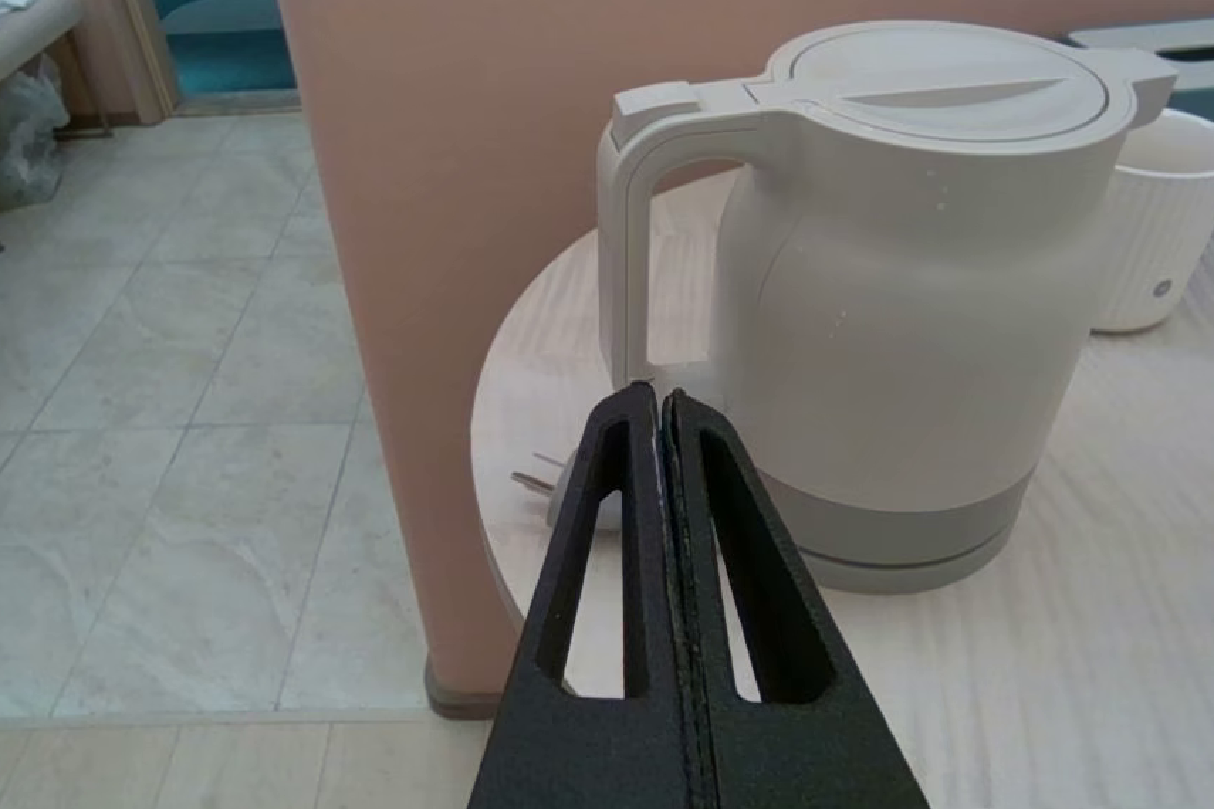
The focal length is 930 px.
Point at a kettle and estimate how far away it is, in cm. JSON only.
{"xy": [925, 134], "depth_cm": 28.9}
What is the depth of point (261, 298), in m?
2.01
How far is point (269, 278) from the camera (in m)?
2.08
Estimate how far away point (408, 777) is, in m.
1.17
